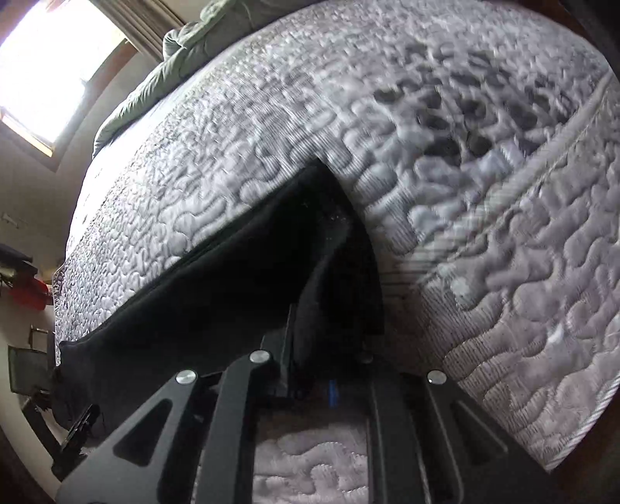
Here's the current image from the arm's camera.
What's the depth of the surface at (265, 364) in this frame?
A) 3.4 centimeters B) 7.3 centimeters
=> B)
Is the surface at (435, 166) in excess of 6 centimeters from the lens?
A) No B) Yes
=> B)
If I'm looking through this camera, how far away is the surface at (301, 226)?
A) 6.0 centimeters B) 2.8 centimeters C) 12.6 centimeters
=> C)
Work out how far the surface at (381, 127) is from the camera's viewpoint.
A) 24.2 centimeters B) 13.2 centimeters C) 7.2 centimeters D) 3.9 centimeters
=> B)
Between the surface at (420, 163) and the surface at (480, 338), which is at greater depth?
A) the surface at (480, 338) B) the surface at (420, 163)
=> B)
Give the depth of the surface at (413, 230) relative to the camera.
A) 3.0 centimeters B) 5.9 centimeters C) 11.6 centimeters D) 1.5 centimeters
=> C)
So how far is the surface at (480, 338) from the surface at (301, 226)?
A) 22.8 centimeters B) 10.9 centimeters C) 7.5 centimeters D) 15.7 centimeters
=> B)
How far is the surface at (265, 364) from the surface at (381, 127)?
A) 8.4 centimeters B) 4.9 centimeters C) 14.5 centimeters D) 2.8 centimeters
=> C)
